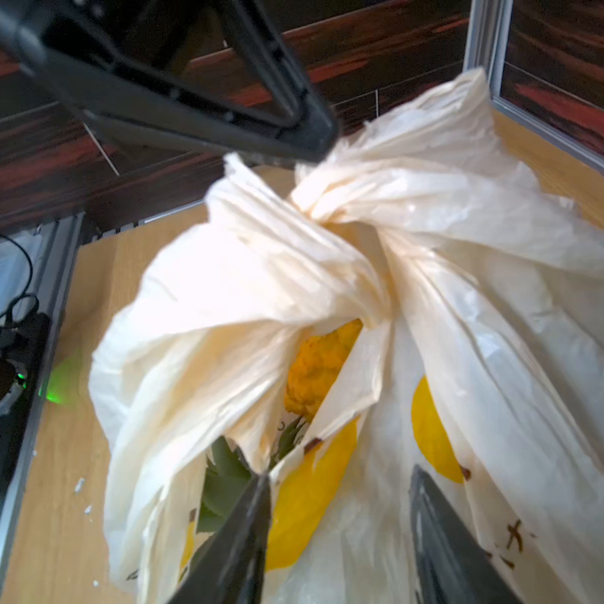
(1) In the wrist camera, up or down from the end effector centerline, how far is the knot at (338, 209) in metres? Answer in a sentence.
Solution: The gripper-frame vertical offset from the gripper line to the knot at (338, 209) comes out to 0.065 m up.
(2) How much approach distance remains between the fingertips and the knot at (338, 209) in metres? Answer in a sentence.
Solution: For the fingertips to be even with the knot at (338, 209), the arm must advance 0.038 m.
